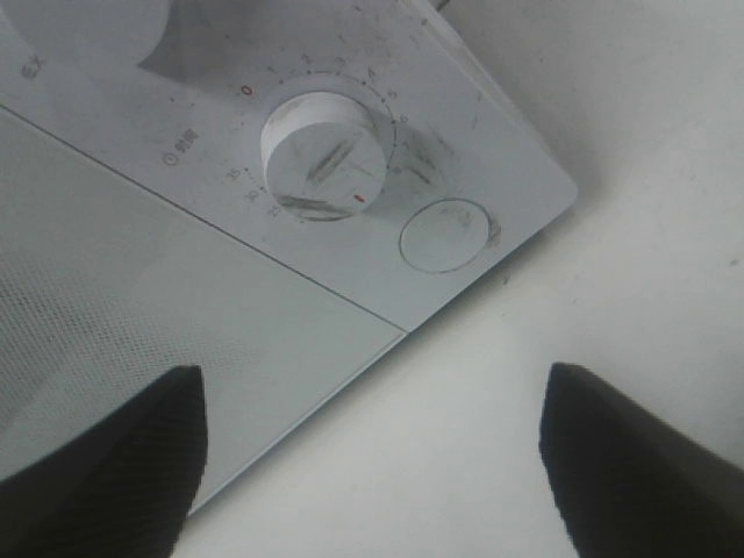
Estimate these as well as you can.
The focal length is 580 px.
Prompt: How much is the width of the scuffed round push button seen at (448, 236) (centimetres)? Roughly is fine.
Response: about 3 centimetres

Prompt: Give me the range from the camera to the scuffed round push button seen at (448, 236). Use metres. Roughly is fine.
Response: about 0.22 metres

